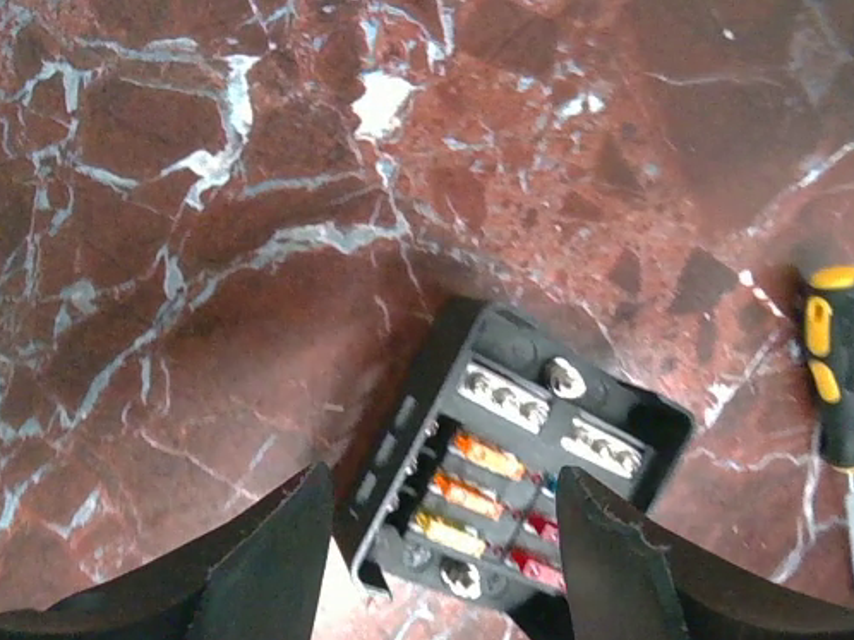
Which way is the screwdriver at x=842, y=332 from the gripper, left or right?
Answer:
right
Tool tip moves 0.037 metres along its heading. Still short of the screwdriver at x=842, y=332 afterwards? Reply YES or NO.
Answer:
YES
